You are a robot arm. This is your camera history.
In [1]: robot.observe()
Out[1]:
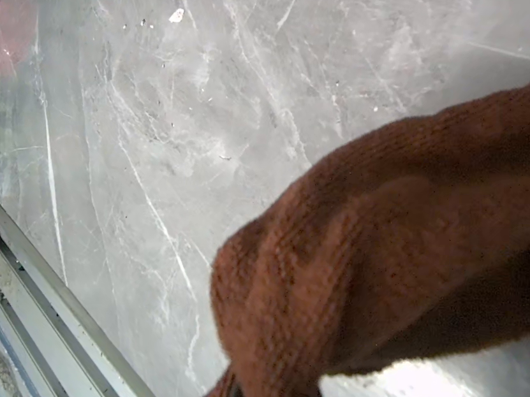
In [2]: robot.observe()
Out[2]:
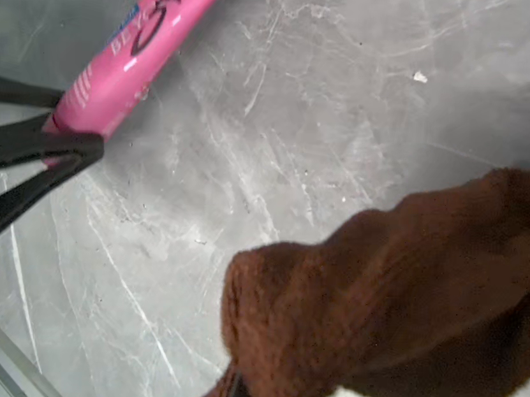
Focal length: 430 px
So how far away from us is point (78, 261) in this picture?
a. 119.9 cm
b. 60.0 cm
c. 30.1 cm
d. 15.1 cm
c
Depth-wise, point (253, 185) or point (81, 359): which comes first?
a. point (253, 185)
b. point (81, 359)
a
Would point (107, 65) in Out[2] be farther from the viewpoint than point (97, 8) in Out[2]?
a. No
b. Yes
a
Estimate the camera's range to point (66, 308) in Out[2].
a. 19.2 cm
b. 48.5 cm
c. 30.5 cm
c
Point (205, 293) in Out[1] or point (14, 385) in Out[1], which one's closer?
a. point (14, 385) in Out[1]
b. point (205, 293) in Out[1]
b
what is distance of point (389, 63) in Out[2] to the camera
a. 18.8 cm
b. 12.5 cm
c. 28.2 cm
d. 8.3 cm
a
